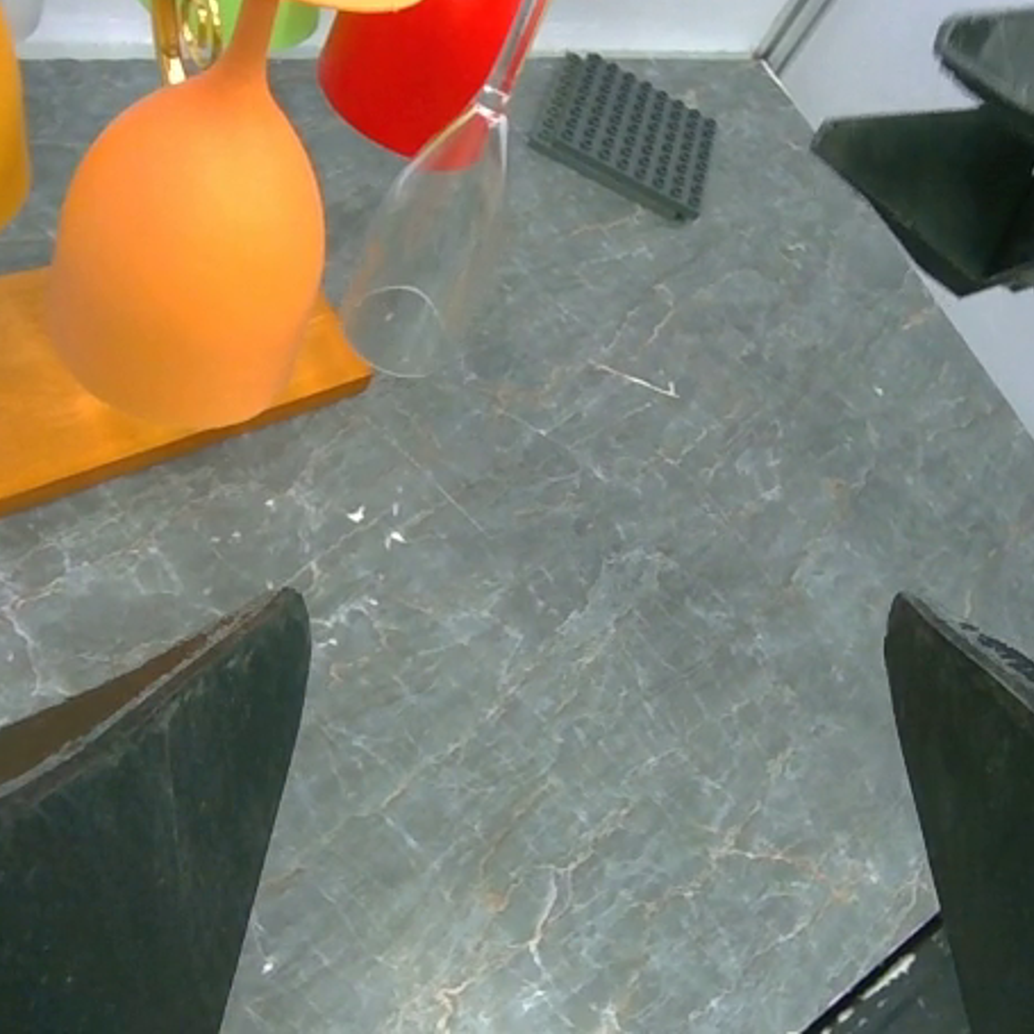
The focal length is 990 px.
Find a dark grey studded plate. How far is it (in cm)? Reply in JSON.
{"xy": [621, 130], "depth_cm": 79.6}
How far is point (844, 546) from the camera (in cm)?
69.8
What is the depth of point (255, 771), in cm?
12.6
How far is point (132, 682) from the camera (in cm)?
10.6
